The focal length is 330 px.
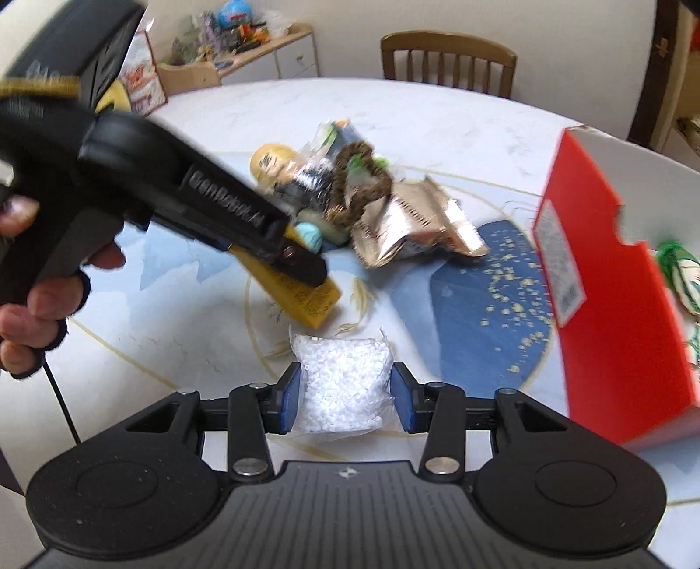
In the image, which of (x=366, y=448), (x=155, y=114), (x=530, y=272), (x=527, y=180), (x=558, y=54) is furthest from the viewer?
(x=558, y=54)

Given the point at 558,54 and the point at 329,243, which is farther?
the point at 558,54

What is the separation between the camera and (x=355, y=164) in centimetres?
26.2

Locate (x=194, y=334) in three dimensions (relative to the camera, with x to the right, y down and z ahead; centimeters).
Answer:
(-11.9, 3.3, 23.3)

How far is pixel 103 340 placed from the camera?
236mm

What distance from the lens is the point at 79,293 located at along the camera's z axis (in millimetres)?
107

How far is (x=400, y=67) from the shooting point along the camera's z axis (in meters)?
0.94

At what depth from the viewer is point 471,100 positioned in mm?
451

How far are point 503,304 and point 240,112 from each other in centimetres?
52.4

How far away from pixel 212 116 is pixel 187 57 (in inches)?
20.25

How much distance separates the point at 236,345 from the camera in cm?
22.4

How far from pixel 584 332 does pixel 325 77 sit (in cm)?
134.9

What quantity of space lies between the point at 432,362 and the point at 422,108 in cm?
40.2

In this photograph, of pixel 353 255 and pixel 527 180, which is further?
pixel 527 180

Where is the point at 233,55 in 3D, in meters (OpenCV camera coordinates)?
(-0.359, -0.747, 0.787)

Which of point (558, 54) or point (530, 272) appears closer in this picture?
point (530, 272)

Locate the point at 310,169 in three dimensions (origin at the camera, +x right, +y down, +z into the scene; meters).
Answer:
(-0.033, -0.111, 0.280)

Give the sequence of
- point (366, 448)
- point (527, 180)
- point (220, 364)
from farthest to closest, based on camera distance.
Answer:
point (527, 180), point (220, 364), point (366, 448)

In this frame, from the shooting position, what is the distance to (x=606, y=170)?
0.635 feet

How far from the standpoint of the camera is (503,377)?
0.19 meters

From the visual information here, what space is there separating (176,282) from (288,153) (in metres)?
0.16

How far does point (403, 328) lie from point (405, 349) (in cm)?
1.6

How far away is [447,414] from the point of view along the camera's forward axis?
0.08 m
